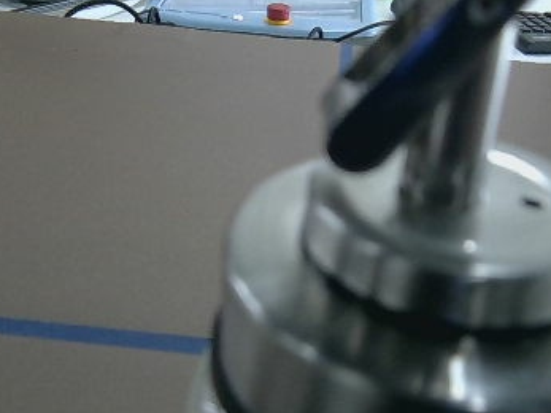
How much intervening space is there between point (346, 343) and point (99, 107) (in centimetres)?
44.6

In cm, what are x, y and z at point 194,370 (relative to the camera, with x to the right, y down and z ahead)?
(-3.2, 6.6, 29.7)

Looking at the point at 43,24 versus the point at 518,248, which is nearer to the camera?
the point at 518,248

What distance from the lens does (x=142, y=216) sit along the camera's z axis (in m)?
0.389

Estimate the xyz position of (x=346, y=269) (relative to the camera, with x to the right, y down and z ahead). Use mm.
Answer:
(8, 7, 83)

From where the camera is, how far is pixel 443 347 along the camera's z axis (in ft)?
0.261

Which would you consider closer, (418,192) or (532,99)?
(418,192)

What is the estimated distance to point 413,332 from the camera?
0.263 ft

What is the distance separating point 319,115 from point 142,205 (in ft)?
0.552

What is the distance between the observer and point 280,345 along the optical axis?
82mm

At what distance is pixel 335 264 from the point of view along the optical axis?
0.275ft

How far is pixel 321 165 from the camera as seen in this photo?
8.9 centimetres

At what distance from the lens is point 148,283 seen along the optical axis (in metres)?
0.341

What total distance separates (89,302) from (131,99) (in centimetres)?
22.0

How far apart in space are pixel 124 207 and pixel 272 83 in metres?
0.202

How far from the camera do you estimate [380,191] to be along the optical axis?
0.085m

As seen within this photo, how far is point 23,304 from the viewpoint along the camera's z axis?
1.062 feet

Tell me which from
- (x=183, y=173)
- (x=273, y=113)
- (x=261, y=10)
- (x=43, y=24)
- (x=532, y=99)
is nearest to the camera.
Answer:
(x=183, y=173)

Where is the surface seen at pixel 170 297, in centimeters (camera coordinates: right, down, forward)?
(-4.7, 4.1, 33.5)

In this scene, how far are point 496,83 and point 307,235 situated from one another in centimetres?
2.8

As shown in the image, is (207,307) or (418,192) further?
(207,307)

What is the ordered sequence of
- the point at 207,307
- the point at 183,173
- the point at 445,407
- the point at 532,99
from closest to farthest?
1. the point at 445,407
2. the point at 207,307
3. the point at 183,173
4. the point at 532,99
